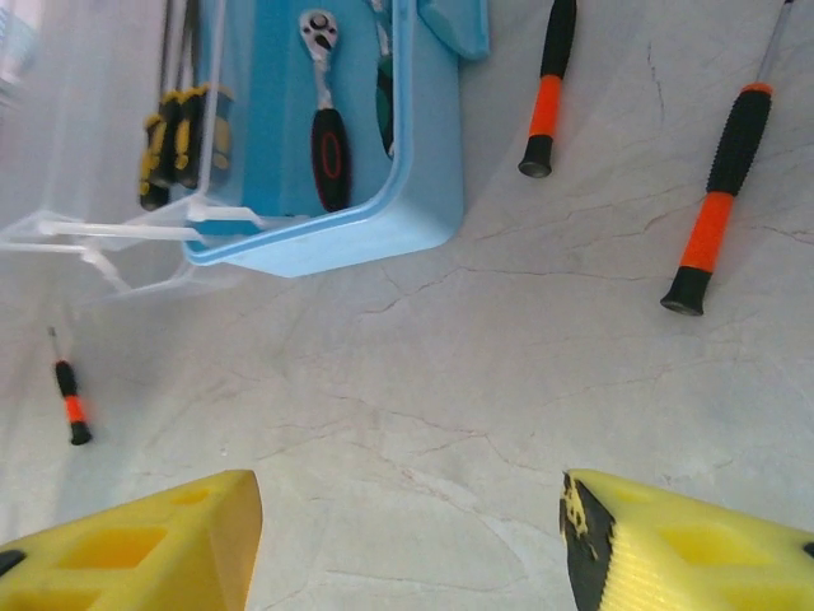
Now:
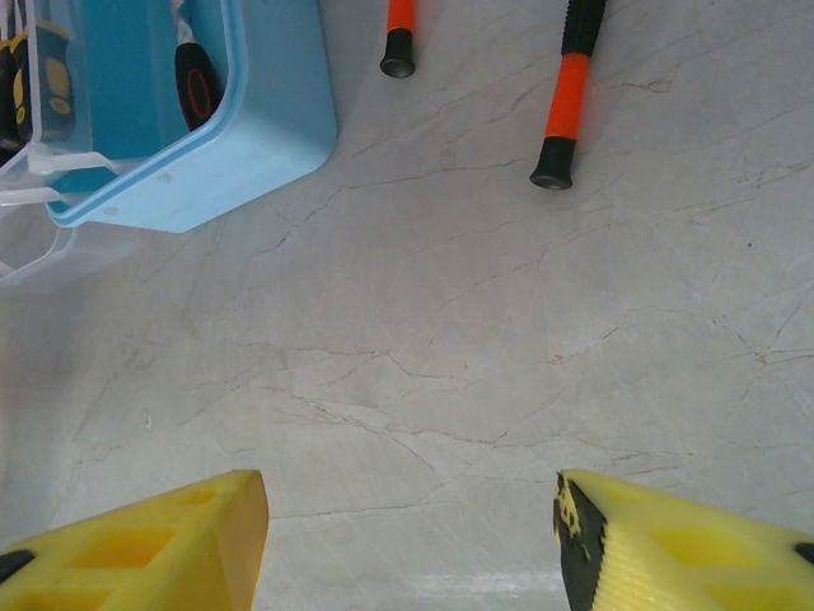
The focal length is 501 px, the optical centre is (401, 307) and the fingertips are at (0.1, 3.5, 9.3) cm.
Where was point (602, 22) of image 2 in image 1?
[751, 166]
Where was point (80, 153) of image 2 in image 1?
[233, 207]
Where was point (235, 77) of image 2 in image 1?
[398, 169]
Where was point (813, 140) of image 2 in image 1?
out of view
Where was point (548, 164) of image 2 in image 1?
[681, 292]
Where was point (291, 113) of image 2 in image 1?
[432, 200]
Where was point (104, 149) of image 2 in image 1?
[252, 204]
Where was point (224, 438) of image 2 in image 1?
[301, 482]
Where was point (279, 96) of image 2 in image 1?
[427, 185]
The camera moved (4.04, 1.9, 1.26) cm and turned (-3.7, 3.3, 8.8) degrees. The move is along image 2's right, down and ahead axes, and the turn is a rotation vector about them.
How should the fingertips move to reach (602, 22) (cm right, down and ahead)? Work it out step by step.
In image 1: (751, 166)
Lens distortion: small
Without the rotation = (751, 166) rotated by (3.7, -3.3, -8.8) degrees = (690, 87)
Disparity in x = 690 - 602 = 88 px
Pixels from centre = 690 - 401 = 289 px
Depth = (focal length × move right - pixels from centre × move ahead) / disparity = (501 × 4.04 - 289 × 1.26) / 88 = (2024.04 - 364.14) / 88 = 1659.9 / 88 = 18.9 cm
Right of the camera ≈ 7.7 cm
Down from the camera ≈ -10.9 cm
From the fingertips = (right, down, depth) - fingertips = (7.7, -10.9, 18.9) - (0.1, 3.5, 9.3) = (7.6, -14.4, 9.6) cm
Between the fingers? no
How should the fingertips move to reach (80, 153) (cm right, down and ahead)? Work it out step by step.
In image 1: (233, 207)
Lens distortion: small
Without the rotation = (233, 207) rotated by (3.7, -3.3, -8.8) degrees = (181, 201)
Disparity in x = 181 - 80 = 101 px
Pixels from centre = 181 - 401 = -220 px
Depth = (focal length × move right - pixels from centre × move ahead) / disparity = (501 × 4.04 - (-220) × 1.26) / 101 = (2024.04 - (-277.2)) / 101 = 2301.24 / 101 = 22.8 cm
Right of the camera ≈ -14.8 cm
Down from the camera ≈ -7.1 cm
From the fingertips = (right, down, depth) - fingertips = (-14.8, -7.1, 22.8) - (0.1, 3.5, 9.3) = (-14.9, -10.6, 13.5) cm
Between the fingers? no
